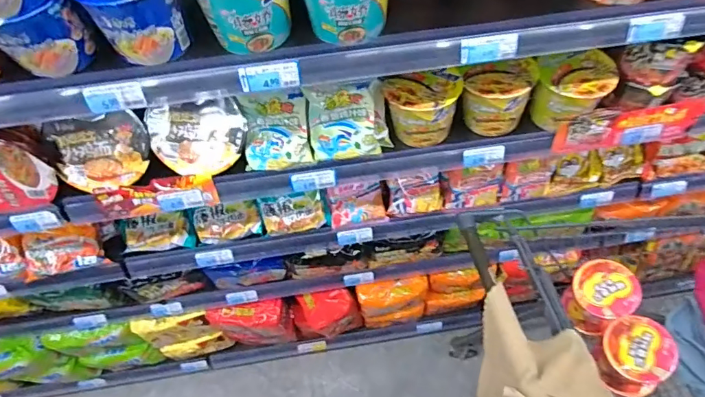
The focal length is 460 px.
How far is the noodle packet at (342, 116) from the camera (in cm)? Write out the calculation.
Endpoints: (342, 85), (342, 160)
Real size ≈ 13.5 cm
Size in pixels = 160 − 85 = 75 px
Distance from the camera = focal length × real size / size in pixels = 460 × 13.5 / 75 = 82.8 cm
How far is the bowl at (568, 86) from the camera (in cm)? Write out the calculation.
Endpoints: (534, 87), (616, 87)
Real size ≈ 15.1 cm
Size in pixels = 616 − 534 = 82 px
Distance from the camera = focal length × real size / size in pixels = 460 × 15.1 / 82 = 84.7 cm
